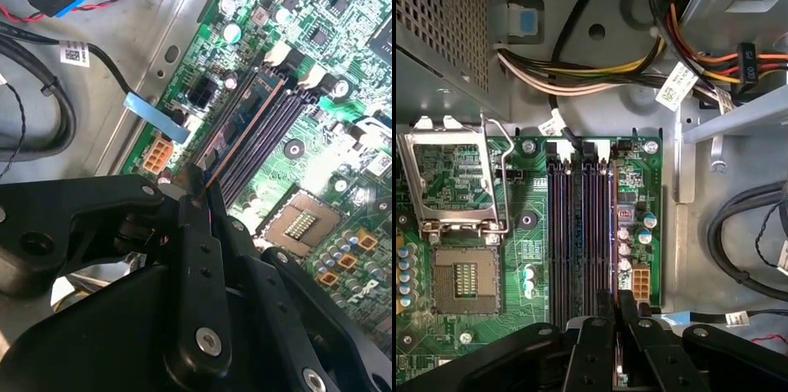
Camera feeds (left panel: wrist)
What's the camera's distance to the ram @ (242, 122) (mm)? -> 171 mm.
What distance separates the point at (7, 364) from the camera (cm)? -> 5.0 cm.
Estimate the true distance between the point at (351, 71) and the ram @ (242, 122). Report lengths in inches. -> 2.4 in.
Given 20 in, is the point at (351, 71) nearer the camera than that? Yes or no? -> Yes.
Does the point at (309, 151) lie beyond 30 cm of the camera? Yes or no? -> No.
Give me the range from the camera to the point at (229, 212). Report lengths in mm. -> 207 mm.
